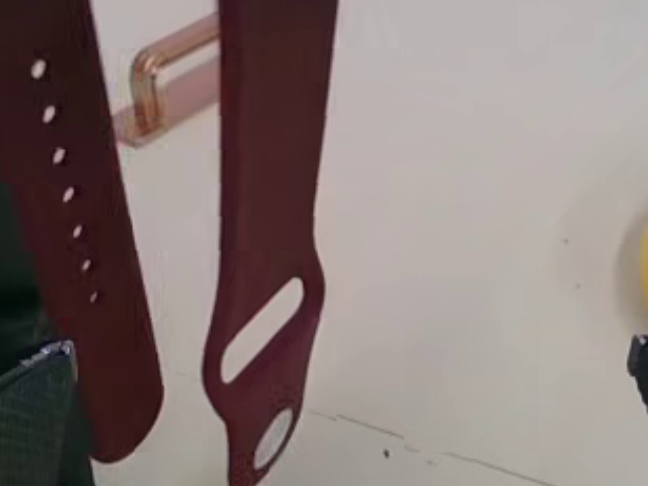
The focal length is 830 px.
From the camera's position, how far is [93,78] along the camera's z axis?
103 mm

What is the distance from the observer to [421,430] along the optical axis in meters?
0.250

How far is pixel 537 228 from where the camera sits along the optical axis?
32.9cm

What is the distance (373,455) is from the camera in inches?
9.54

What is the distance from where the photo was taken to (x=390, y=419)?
0.829 feet

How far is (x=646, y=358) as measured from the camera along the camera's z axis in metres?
0.101
